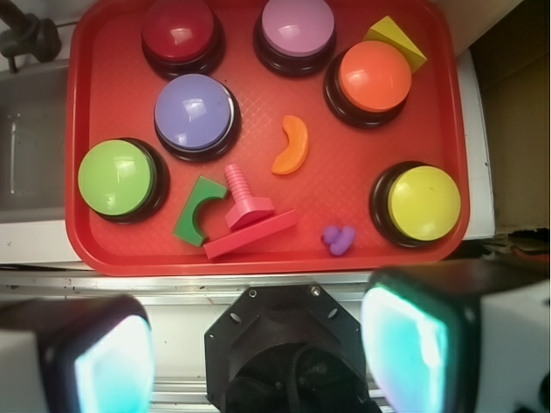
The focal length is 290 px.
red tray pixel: 344,176
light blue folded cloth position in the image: can't see any light blue folded cloth
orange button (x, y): 374,77
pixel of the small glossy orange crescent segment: 294,144
